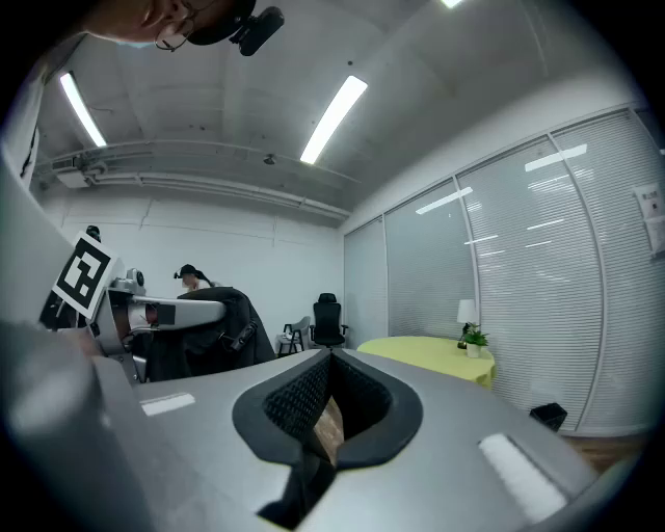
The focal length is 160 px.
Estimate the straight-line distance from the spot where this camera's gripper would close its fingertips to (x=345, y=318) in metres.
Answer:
2.911

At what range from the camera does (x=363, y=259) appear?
8.562ft

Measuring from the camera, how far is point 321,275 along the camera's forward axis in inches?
120.11

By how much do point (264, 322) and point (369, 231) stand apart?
235.0 centimetres

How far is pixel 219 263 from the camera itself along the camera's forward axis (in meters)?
2.294

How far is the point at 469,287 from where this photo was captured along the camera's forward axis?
1.187 meters

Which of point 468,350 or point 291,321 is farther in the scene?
point 291,321

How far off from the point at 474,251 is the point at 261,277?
293.7 cm

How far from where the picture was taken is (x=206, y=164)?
6.968 feet

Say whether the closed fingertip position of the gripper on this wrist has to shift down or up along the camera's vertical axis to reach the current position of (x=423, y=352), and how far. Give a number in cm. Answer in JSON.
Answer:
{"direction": "down", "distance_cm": 58.6}

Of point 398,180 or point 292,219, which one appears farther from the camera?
point 292,219

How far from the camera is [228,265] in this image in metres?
2.353

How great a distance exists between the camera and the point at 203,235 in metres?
2.234

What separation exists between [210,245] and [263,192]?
1.284m

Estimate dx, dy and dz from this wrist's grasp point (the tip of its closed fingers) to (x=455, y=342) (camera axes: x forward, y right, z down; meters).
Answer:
(1.023, 1.111, 0.638)

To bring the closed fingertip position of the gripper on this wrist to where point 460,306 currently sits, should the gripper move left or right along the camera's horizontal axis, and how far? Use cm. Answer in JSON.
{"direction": "right", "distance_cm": 102.1}

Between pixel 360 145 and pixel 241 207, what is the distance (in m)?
2.443

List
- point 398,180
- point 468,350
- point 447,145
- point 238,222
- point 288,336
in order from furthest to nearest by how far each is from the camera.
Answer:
point 238,222, point 288,336, point 398,180, point 447,145, point 468,350

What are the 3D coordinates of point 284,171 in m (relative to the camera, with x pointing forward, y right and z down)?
(2.666, -0.954, -1.810)

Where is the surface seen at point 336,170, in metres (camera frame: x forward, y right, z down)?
(2.956, 0.045, -1.979)

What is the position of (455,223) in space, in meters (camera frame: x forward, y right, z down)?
(1.347, 1.251, -0.436)

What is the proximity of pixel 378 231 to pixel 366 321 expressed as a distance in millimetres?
1428

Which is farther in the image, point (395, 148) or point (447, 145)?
point (395, 148)

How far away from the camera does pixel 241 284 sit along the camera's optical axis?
7.873ft

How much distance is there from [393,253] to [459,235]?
34.92 inches

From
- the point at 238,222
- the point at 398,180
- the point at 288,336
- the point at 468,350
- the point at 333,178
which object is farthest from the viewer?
the point at 333,178

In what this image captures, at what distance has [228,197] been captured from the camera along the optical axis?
98.85 inches
